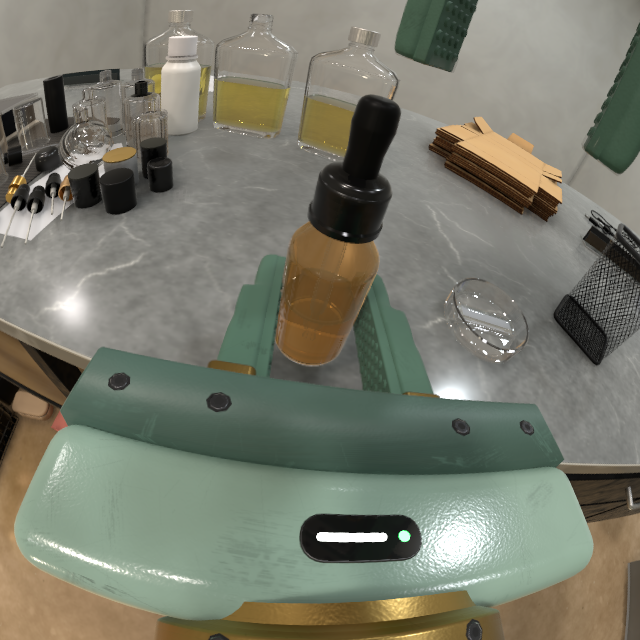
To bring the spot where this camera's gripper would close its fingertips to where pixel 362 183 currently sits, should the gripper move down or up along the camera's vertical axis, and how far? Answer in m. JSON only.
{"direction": "up", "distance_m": 0.022}

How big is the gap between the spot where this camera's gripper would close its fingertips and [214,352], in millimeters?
60

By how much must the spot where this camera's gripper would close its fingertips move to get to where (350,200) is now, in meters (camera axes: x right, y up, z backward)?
(0.009, 0.016, 0.062)

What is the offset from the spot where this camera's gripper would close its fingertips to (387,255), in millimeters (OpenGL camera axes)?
(48, 28, -78)

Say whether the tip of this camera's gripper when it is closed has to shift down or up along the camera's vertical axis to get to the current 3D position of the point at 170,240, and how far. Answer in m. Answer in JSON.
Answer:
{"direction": "up", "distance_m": 0.034}

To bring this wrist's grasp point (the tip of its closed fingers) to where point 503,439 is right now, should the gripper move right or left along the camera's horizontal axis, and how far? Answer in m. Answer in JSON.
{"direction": "right", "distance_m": 0.042}

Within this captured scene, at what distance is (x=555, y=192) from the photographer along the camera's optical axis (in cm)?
36.6

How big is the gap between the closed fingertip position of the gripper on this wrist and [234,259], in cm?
7.1

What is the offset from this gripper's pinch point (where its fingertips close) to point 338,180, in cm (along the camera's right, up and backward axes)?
(0.5, 2.2, 6.2)

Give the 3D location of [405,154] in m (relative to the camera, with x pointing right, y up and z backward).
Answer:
(0.110, 0.212, -0.381)

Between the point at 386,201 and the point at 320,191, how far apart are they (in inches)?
0.78

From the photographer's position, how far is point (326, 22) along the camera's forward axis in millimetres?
1723

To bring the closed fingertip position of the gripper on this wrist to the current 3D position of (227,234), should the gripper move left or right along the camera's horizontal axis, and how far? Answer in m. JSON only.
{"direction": "left", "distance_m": 0.061}

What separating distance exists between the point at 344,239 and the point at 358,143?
30 mm

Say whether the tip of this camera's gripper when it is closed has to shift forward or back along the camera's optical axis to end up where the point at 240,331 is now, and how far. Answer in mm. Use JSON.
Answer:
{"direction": "back", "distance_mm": 56}

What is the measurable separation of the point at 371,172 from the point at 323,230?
0.076 ft

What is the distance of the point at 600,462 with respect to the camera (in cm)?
15.3

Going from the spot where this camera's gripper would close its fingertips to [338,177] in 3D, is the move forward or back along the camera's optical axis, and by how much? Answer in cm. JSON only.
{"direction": "back", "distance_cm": 6.2}

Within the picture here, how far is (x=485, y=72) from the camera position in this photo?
5.842 feet

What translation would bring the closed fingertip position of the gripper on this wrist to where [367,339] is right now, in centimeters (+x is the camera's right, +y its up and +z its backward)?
(1.7, -2.4, 3.4)
